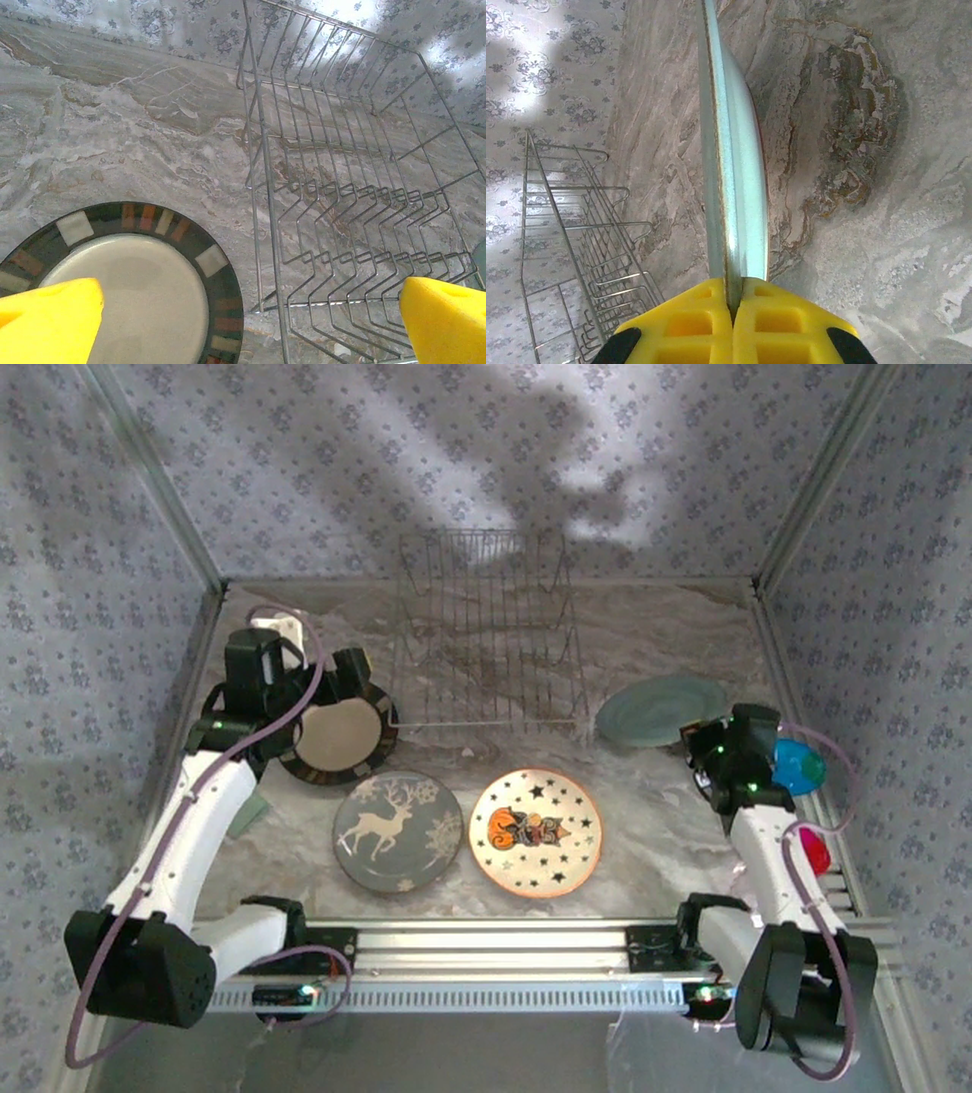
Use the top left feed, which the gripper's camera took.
**Question:** Is the gripper more to the left than the striped plate located at [129, 295] is?
**Answer:** no

**Question:** In the picture from the camera on the wrist, what's the up/down difference between the striped plate located at [129, 295] and the gripper's direction line?
**Answer:** 15.1 centimeters down

**Question:** What forward advance puts the fingertips level with the striped plate located at [129, 295]?
**Answer:** roughly 14.1 centimeters

